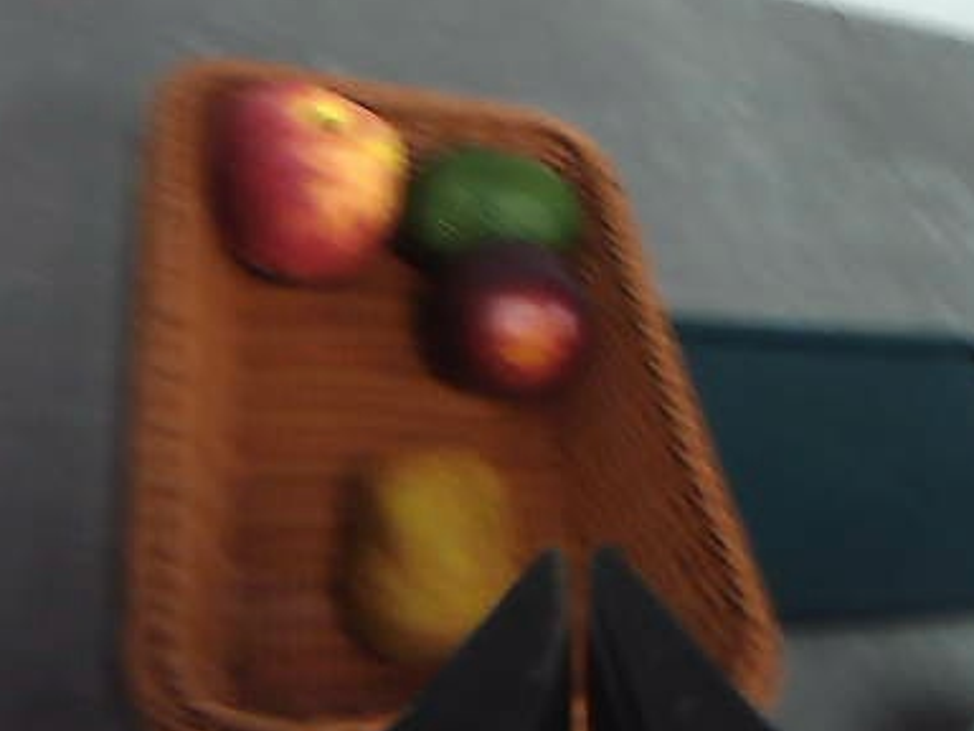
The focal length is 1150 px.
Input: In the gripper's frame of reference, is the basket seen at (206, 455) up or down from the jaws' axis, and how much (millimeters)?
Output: 105 millimeters down
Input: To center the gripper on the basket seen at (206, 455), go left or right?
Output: left
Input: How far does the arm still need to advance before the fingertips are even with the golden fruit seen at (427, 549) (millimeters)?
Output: about 203 millimeters
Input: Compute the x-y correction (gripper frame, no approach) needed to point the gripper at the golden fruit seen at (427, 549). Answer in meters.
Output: 0.048 meters left, 0.125 meters down
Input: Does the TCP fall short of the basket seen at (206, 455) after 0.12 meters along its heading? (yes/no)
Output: yes
